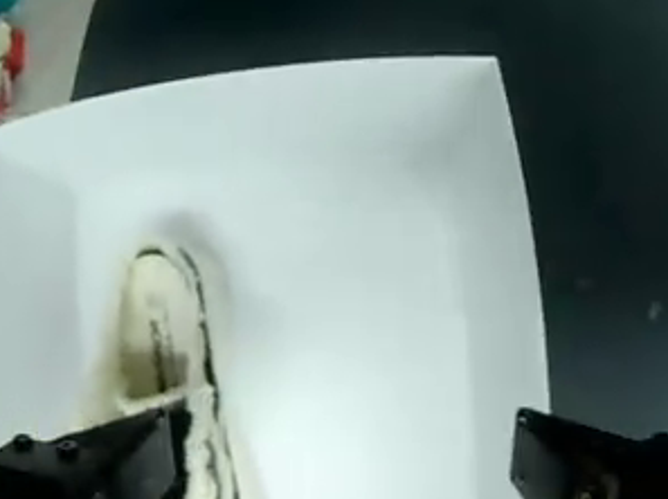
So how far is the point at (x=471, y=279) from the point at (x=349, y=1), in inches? 10 in
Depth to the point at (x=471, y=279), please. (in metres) 0.31 m
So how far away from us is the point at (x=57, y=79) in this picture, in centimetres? 117 cm
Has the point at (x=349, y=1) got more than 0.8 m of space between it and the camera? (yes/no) No
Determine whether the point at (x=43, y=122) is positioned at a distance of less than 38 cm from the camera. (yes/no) Yes
